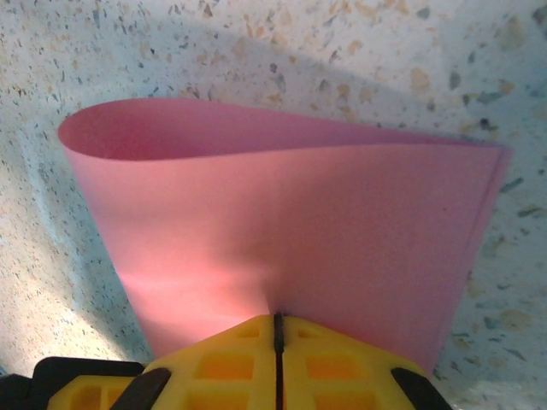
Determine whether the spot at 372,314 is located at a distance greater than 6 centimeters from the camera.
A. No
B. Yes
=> B. Yes
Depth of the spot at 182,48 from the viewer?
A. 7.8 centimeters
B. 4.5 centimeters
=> A. 7.8 centimeters
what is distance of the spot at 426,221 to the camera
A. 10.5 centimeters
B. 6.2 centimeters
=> B. 6.2 centimeters
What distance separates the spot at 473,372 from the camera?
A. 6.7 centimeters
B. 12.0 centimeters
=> A. 6.7 centimeters
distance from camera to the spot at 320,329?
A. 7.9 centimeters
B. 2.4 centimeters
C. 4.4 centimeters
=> A. 7.9 centimeters
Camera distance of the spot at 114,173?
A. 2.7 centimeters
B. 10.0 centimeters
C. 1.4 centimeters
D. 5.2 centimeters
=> B. 10.0 centimeters
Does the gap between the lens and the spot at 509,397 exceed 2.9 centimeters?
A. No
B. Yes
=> B. Yes
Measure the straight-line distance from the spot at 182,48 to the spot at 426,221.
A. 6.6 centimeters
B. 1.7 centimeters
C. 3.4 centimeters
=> A. 6.6 centimeters
